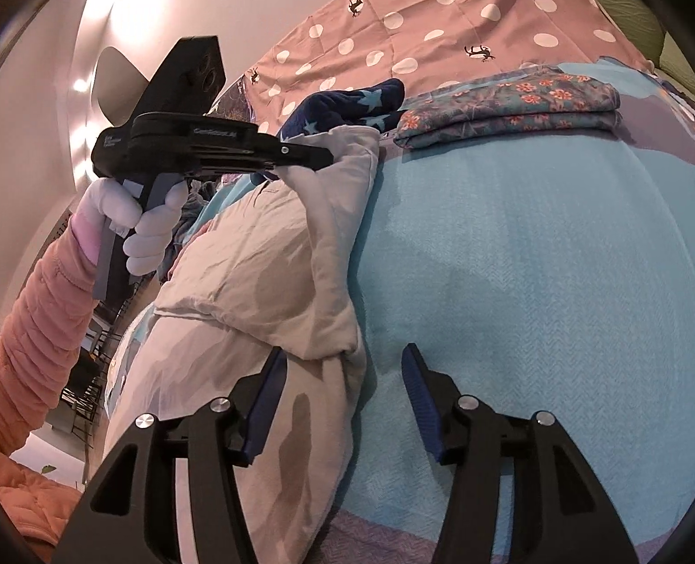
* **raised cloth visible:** Yes
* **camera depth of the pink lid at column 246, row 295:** Not visible
